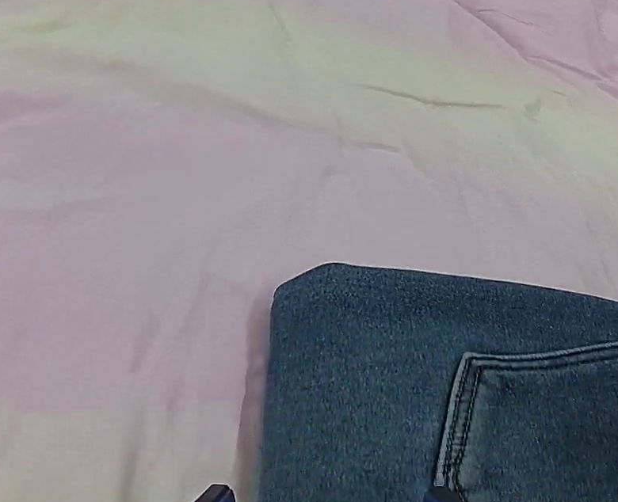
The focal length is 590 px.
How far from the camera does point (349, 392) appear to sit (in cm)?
25.2

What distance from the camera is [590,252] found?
1.321 ft

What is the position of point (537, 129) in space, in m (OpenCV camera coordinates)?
(0.214, -0.122, 0.520)

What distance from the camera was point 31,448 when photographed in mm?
223

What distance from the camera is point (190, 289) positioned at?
30.5 centimetres

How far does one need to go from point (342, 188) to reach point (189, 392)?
0.636 feet

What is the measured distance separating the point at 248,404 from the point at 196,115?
0.252m

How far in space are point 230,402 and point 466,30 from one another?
55.9cm

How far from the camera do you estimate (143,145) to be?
1.306ft

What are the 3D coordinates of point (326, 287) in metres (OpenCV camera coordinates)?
(0.009, 0.019, 0.295)

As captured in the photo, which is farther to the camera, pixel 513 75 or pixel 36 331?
pixel 513 75

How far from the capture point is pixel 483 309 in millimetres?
278

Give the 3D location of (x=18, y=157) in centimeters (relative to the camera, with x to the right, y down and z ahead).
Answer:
(-19.9, -7.2, 36.6)

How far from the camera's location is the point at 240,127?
431 millimetres

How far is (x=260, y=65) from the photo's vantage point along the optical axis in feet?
1.633

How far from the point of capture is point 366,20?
1.988 ft

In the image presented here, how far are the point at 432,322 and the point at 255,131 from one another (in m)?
0.223

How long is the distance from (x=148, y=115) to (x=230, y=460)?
280 millimetres

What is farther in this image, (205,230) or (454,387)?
(205,230)

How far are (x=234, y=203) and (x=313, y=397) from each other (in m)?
0.161

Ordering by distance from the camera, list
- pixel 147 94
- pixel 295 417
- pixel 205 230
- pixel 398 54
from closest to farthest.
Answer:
1. pixel 295 417
2. pixel 205 230
3. pixel 147 94
4. pixel 398 54

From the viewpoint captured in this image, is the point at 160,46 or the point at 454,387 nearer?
the point at 454,387

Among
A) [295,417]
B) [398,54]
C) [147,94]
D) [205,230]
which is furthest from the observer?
[398,54]
